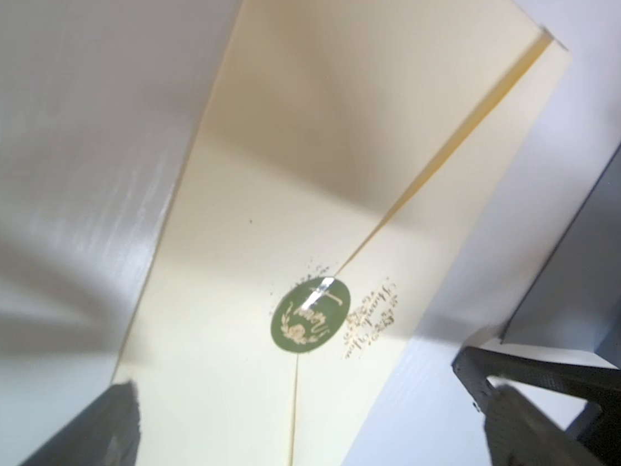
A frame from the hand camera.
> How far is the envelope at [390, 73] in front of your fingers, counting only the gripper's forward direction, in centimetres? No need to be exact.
5 centimetres
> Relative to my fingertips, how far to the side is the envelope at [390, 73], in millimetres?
right by 22 millimetres
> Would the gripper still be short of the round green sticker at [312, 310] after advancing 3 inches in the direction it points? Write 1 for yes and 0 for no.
0
